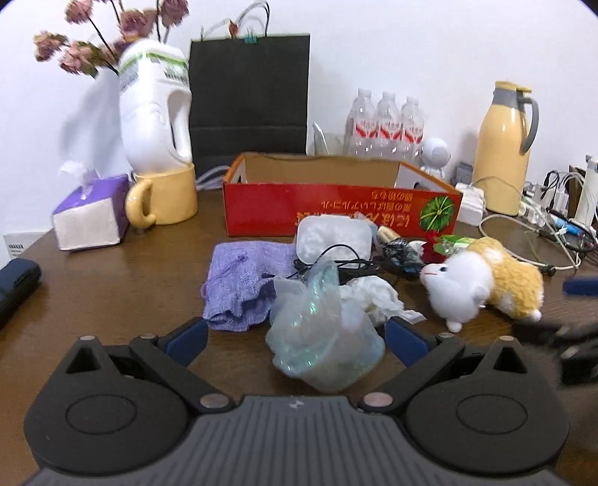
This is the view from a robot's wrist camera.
<question>The crumpled translucent iridescent plastic bag at (323, 333) nearer to the lens than the brown wooden table at (112, 292)?</question>
<answer>yes</answer>
<question>Depth comparison between the surface at (307, 304) and the surface at (134, 145): which is farther?</question>
<answer>the surface at (134, 145)</answer>
<question>What distance separates the yellow mug at (165, 200) from the camera, in millimeters?</question>
<answer>about 364 millimeters</answer>
<question>Of the surface at (280, 56) and the surface at (313, 197), which has the smaller depth?</question>
<answer>the surface at (313, 197)</answer>
<question>the depth at the surface at (408, 319), in millimeters?</question>
<answer>about 216 millimeters</answer>
